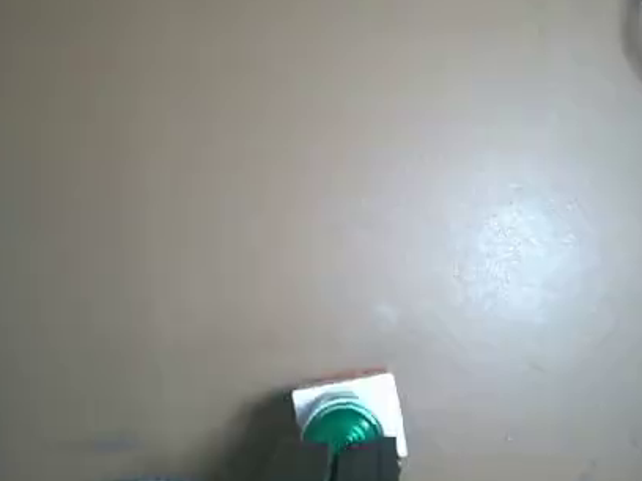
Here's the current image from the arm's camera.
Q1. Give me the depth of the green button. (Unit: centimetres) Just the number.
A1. 18.2

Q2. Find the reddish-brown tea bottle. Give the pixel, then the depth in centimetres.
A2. reddish-brown tea bottle not found

